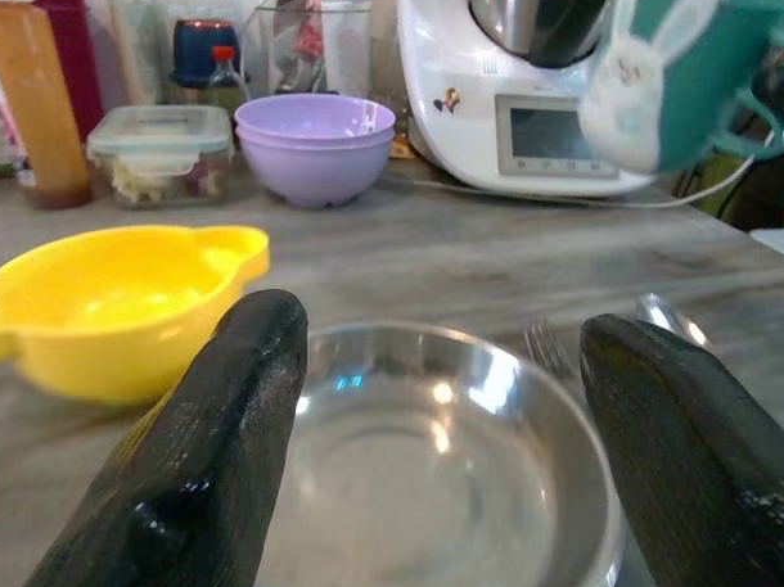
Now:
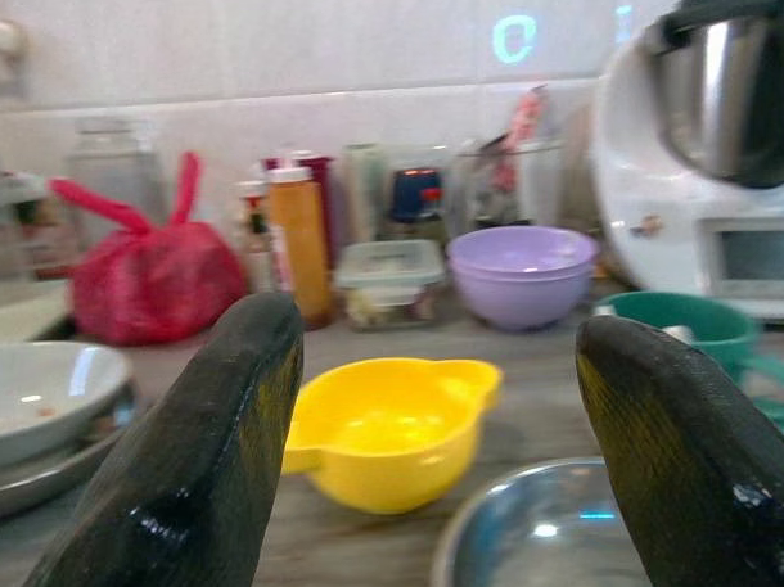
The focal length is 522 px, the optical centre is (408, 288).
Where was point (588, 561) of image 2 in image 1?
[349, 425]
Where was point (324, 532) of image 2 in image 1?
[47, 430]
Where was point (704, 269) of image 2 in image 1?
[498, 145]
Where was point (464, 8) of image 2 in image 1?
out of view
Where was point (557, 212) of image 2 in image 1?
[366, 87]
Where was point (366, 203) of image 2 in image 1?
[143, 60]
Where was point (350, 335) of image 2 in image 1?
[117, 213]
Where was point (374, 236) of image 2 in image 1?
[156, 103]
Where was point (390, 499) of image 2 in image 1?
[125, 383]
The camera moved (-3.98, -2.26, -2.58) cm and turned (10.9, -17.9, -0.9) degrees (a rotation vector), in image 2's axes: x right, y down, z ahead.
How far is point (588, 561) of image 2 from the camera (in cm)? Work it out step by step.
Match in image 1: (349, 425)
Lens distortion: small
Corrected for the turn = (349, 425) rotated by (-10.9, 17.9, 0.9) degrees = (513, 542)
Shift in x = 513 - 588 = -75 px
Pixels from centre = 513 - 408 = 105 px
Depth = (focal length * move right - pixels from centre * move ahead) / shift = (522 * (-3.98) - 105 * (-2.58)) / (-75) = (-2077.56 - (-270.9)) / (-75) = -1806.66 / (-75) = 24.1 cm
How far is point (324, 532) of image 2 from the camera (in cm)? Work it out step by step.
Match in image 1: (47, 430)
Lens distortion: small
Corrected for the turn = (47, 430) rotated by (-10.9, 17.9, 0.9) degrees = (234, 510)
Shift in x = 234 - 324 = -90 px
Pixels from centre = 234 - 408 = -174 px
Depth = (focal length * move right - pixels from centre * move ahead) / shift = (522 * (-3.98) - (-174) * (-2.58)) / (-90) = (-2077.56 - 448.92) / (-90) = -2526.48 / (-90) = 28.1 cm
